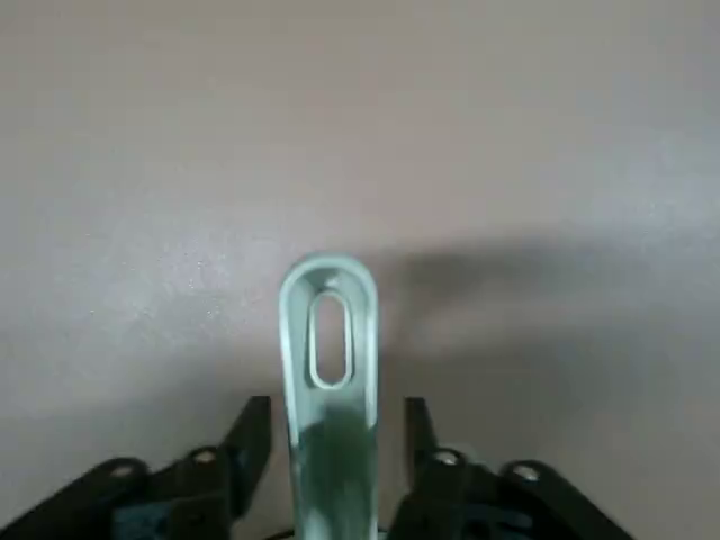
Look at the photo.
Question: Please estimate how far the dustpan handle @ <329, 359> lies ahead of the gripper tips along its pointing axis. I need it in meters. Answer in JSON.
Answer: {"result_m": 0.07}

